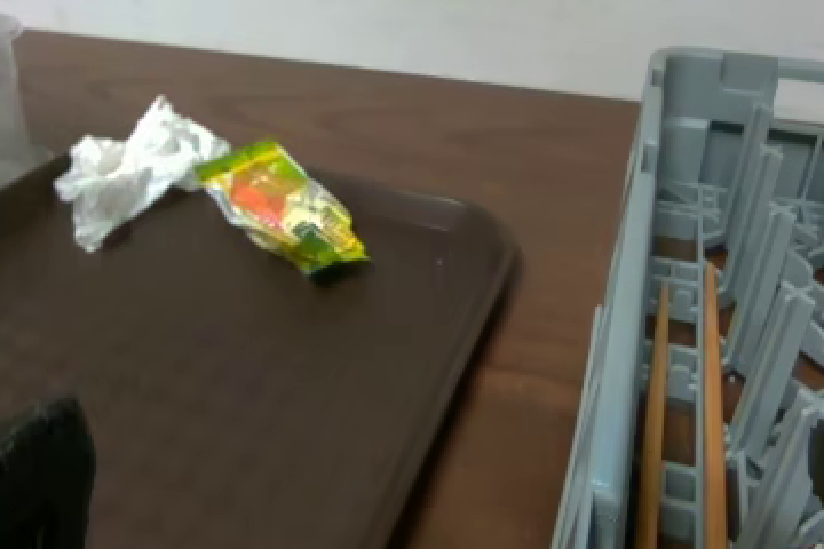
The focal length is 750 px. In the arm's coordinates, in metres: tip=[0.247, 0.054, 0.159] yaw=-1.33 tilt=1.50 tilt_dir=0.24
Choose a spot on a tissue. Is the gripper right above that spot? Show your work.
Tissue: pixel (120, 174)
Spot straight below the gripper: below the image
Gap right in the image: about -0.188 m
Gap up in the image: about 0.311 m
Image right, in the arm's axes = (cos(yaw), sin(yaw)) = (cos(-1.33), sin(-1.33)) = (0.238, -0.971)
Image up, in the arm's axes = (-sin(yaw), cos(yaw)) = (0.971, 0.238)
Move = gap right * image right + gap up * image up = -0.188 * (0.238, -0.971) + 0.311 * (0.971, 0.238) = (0.257, 0.257) m
Target = tip + move = (0.247, 0.054) + (0.257, 0.257) = (0.504, 0.311) m
Length of the move = sqrt(0.257^2 + 0.257^2) = 0.363 m
Lined up (within 0.02 m)? 0.363 >= 0.02, so no
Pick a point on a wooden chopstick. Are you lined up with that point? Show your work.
Wooden chopstick: pixel (648, 499)
Spot straight below the gripper: below the image
Gap right in the image: about 0.072 m
Gap up in the image: about 0.109 m
Image right, in the arm's axes = (cos(yaw), sin(yaw)) = (cos(-1.33), sin(-1.33)) = (0.238, -0.971)
Image up, in the arm's axes = (-sin(yaw), cos(yaw)) = (0.971, 0.238)
Move = gap right * image right + gap up * image up = 0.072 * (0.238, -0.971) + 0.109 * (0.971, 0.238) = (0.123, -0.044) m
Target = tip + move = (0.247, 0.054) + (0.123, -0.044) = (0.370, 0.010) m
Length of the move = sqrt(0.123^2 + (-0.044)^2) = 0.131 m
Lined up (within 0.02 m)? 0.131 >= 0.02, so no
